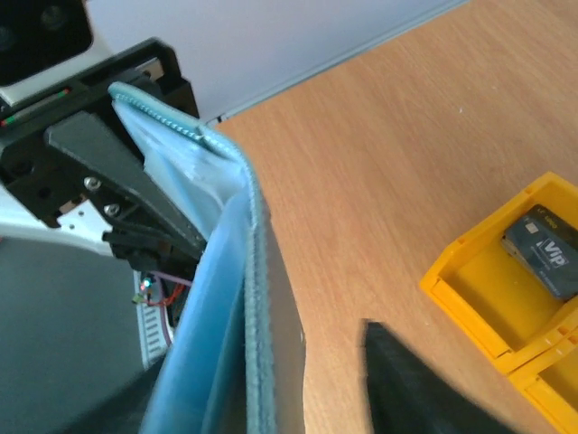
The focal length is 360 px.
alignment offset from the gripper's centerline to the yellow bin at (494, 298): 9 inches right / 7 inches down
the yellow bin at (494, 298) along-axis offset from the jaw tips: 10 inches
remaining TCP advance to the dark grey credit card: 10 inches
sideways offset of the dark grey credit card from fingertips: 11 inches right
